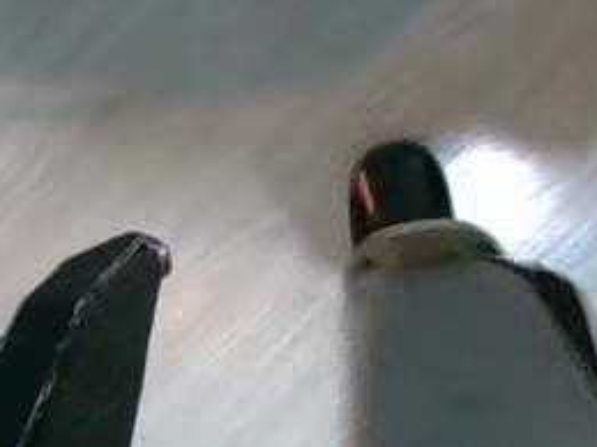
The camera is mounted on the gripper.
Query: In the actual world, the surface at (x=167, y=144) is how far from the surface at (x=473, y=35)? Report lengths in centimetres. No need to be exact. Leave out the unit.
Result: 21
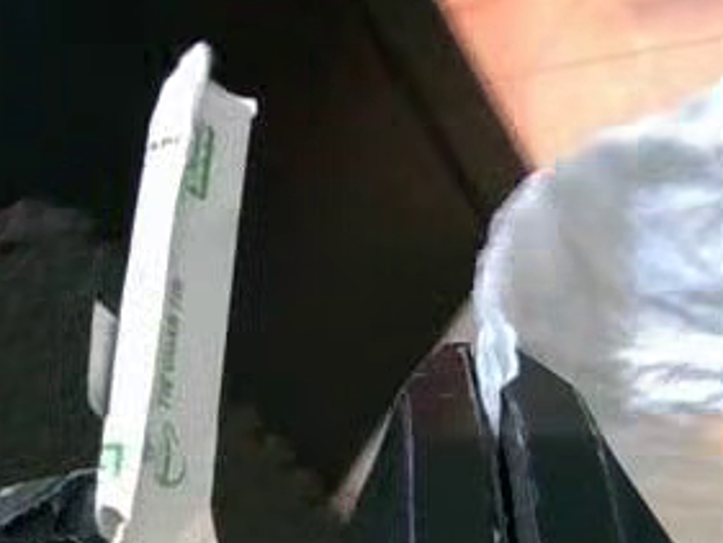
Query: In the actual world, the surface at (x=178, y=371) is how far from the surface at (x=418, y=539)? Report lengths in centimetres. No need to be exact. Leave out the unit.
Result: 14
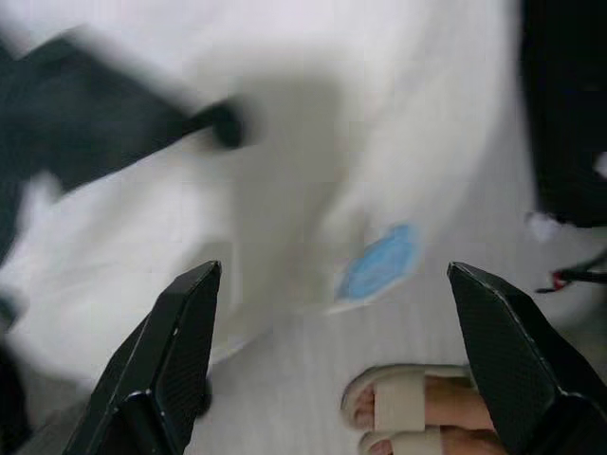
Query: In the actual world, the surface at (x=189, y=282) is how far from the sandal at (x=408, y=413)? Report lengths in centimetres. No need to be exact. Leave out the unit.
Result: 67
